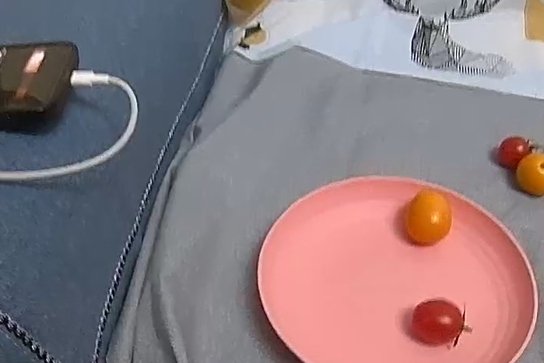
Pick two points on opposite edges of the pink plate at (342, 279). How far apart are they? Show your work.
True span ≈ 19.6 cm
Edges: (261, 249), (532, 329)
Span in pixels = sqrt((532 - 261)^2 + (329 - 249)^2) = 283 px
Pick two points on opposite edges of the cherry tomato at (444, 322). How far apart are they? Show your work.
True span ≈ 3.6 cm
Edges: (410, 322), (465, 322)
Span in pixels = 465 - 410 = 55 px
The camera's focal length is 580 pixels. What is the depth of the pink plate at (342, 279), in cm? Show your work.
Depth = focal length * true span / span in pixels = 580 * 19.6 / 283 = 40.2 cm
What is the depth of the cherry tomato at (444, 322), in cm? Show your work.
Depth = focal length * true span / span in pixels = 580 * 3.6 / 55 = 38.0 cm
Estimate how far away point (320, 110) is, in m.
0.545
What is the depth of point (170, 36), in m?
0.462
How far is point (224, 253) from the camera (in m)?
0.421
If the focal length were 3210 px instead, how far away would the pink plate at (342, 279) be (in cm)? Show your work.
Depth = focal length * true span / span in pixels = 3210 * 19.6 / 283 = 222.3 cm
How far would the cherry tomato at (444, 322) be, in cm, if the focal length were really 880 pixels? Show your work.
Depth = focal length * true span / span in pixels = 880 * 3.6 / 55 = 57.6 cm
